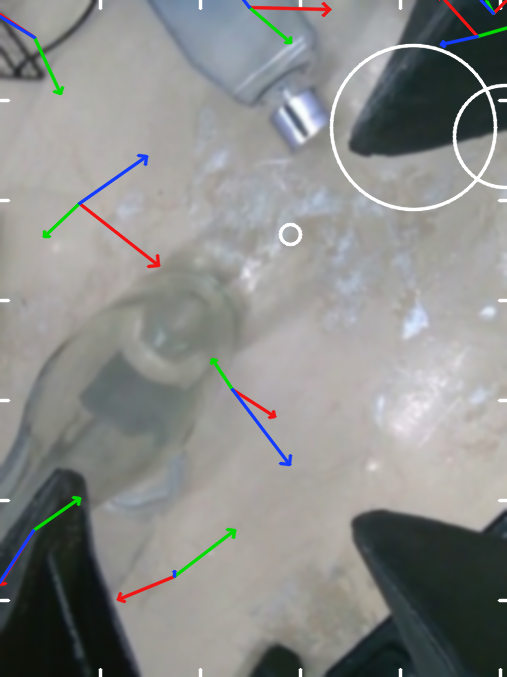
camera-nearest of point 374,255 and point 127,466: point 127,466
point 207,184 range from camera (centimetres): 42.1
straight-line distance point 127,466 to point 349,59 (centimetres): 27.2
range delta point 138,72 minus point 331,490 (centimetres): -6.7
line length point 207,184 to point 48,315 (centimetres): 16.5
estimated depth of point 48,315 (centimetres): 48.5
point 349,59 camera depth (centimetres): 37.4
